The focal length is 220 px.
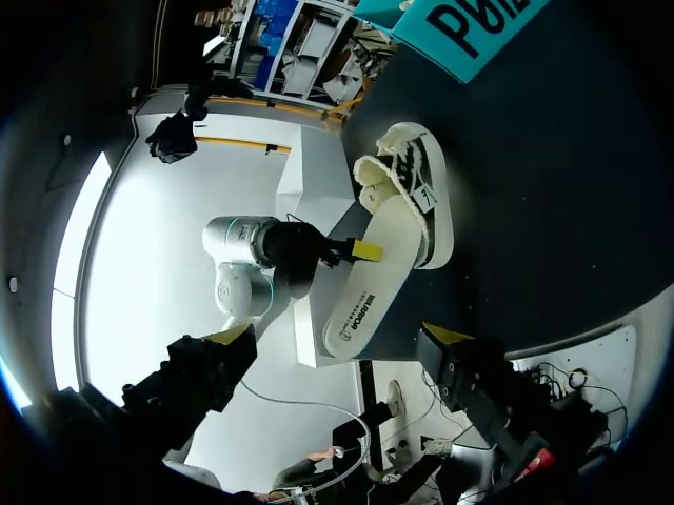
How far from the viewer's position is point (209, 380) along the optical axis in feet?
0.221

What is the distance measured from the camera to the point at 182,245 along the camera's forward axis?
140.4 centimetres

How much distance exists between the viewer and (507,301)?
0.202 metres

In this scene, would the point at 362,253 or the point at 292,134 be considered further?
the point at 292,134

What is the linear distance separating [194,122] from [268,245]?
2238 millimetres

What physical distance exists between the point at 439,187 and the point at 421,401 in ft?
4.632

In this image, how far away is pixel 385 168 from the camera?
269 mm

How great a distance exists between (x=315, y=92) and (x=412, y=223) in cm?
277.9

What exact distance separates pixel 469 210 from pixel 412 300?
17.7 cm

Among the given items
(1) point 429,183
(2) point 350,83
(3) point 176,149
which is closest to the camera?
(1) point 429,183

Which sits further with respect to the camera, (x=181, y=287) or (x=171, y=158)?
(x=181, y=287)

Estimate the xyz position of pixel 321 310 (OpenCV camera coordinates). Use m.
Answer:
(-0.060, 0.207, 0.737)

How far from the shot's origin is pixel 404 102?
1.258ft

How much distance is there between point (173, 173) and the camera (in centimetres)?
150.5

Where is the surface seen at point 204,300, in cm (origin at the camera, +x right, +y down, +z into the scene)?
(-97.3, 36.3, 136.7)

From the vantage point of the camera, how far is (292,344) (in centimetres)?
153.6

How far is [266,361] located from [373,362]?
848 mm

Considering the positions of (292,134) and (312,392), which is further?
(292,134)

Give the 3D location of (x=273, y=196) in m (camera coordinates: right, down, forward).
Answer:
(-0.574, -0.472, 1.836)

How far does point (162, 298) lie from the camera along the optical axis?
122.4 cm

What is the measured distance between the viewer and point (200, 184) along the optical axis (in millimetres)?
1594

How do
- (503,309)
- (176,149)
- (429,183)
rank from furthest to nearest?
(176,149)
(429,183)
(503,309)

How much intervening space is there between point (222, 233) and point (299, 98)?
7.716 ft
